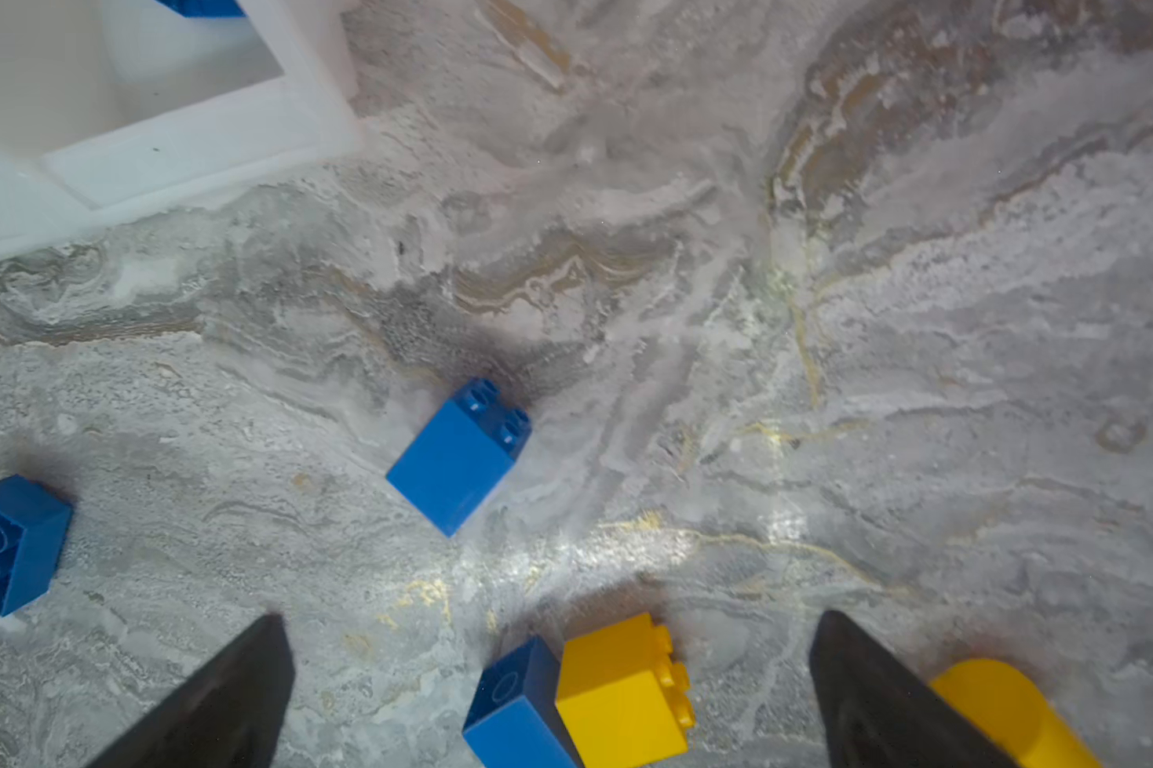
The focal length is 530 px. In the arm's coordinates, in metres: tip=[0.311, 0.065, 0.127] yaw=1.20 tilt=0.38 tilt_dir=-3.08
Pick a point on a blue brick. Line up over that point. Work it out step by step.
Blue brick: pixel (16, 521)
Where the gripper would land: (590, 440)
Error right in the image ≈ -0.247 m
Error up in the image ≈ -0.039 m
Image right, in the arm's axes = (cos(yaw), sin(yaw)) = (cos(1.20), sin(1.20)) = (0.362, 0.932)
Image up, in the arm's axes = (-sin(yaw), cos(yaw)) = (-0.932, 0.362)
Move = error right × image right + error up × image up = -0.247 × (0.362, 0.932) + (-0.039) × (-0.932, 0.362) = (-0.053, -0.244) m
New position = tip + move = (0.311, 0.065) + (-0.053, -0.244) = (0.258, -0.179) m
Distance to move = √((-0.053)² + (-0.244)²) = 0.250 m
Lined up already (within 0.02 m)? 0.250 ≥ 0.02, so no
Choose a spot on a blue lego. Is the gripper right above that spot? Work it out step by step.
Blue lego: pixel (456, 462)
Where the gripper would land: (590, 440)
Error right in the image ≈ -0.044 m
Error up in the image ≈ 0.000 m
Image right, in the arm's axes = (cos(yaw), sin(yaw)) = (cos(1.20), sin(1.20)) = (0.362, 0.932)
Image up, in the arm's axes = (-sin(yaw), cos(yaw)) = (-0.932, 0.362)
Move = error right × image right + error up × image up = -0.044 × (0.362, 0.932) + 0.000 × (-0.932, 0.362) = (-0.016, -0.041) m
New position = tip + move = (0.311, 0.065) + (-0.016, -0.041) = (0.295, 0.024) m
Distance to move = √((-0.016)² + (-0.041)²) = 0.044 m
Lined up (within 0.02 m)? 0.044 ≥ 0.02, so no
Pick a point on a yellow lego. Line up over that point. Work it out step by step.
Yellow lego: pixel (623, 691)
Where the gripper would land: (590, 440)
Error right in the image ≈ 0.015 m
Error up in the image ≈ -0.077 m
Image right, in the arm's axes = (cos(yaw), sin(yaw)) = (cos(1.20), sin(1.20)) = (0.362, 0.932)
Image up, in the arm's axes = (-sin(yaw), cos(yaw)) = (-0.932, 0.362)
Move = error right × image right + error up × image up = 0.015 × (0.362, 0.932) + (-0.077) × (-0.932, 0.362) = (0.077, -0.014) m
New position = tip + move = (0.311, 0.065) + (0.077, -0.014) = (0.388, 0.051) m
Distance to move = √(0.077² + (-0.014)²) = 0.078 m
Lined up already (within 0.02 m)? 0.078 ≥ 0.02, so no
